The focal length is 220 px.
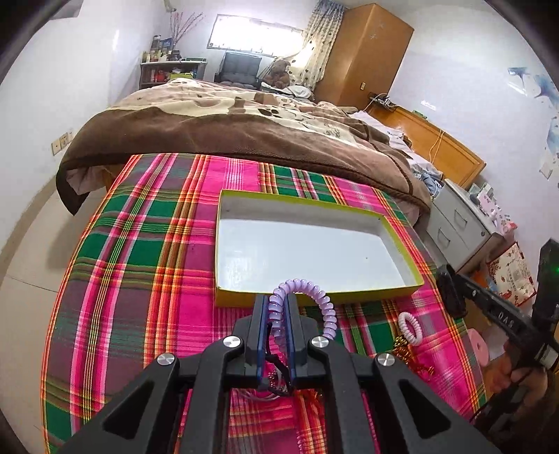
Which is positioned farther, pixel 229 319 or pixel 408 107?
pixel 408 107

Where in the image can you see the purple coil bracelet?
(319, 297)

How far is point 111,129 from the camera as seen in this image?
1.555ft

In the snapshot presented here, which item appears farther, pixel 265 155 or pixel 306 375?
pixel 265 155

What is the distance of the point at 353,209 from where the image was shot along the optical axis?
1.097ft

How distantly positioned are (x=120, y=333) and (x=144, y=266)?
0.258 feet

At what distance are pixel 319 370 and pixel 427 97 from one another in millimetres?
2292

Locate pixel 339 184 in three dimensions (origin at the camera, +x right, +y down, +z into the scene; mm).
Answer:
(139, -132, 452)

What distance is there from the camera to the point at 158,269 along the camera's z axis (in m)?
0.202

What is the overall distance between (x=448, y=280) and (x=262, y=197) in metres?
0.254

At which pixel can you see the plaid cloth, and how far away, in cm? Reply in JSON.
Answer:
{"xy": [139, 279], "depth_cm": 18.6}

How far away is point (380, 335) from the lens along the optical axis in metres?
0.221

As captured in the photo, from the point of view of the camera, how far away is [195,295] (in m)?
0.197

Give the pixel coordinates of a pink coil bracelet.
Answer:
(410, 328)

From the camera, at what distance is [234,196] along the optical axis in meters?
0.280

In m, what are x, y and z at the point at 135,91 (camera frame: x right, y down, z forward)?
(-1.583, -1.701, 1.531)

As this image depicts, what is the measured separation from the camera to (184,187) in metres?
0.305

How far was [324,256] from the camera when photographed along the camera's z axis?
11.07 inches

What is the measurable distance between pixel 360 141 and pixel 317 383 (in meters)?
1.340

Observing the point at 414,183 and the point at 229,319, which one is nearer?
the point at 229,319
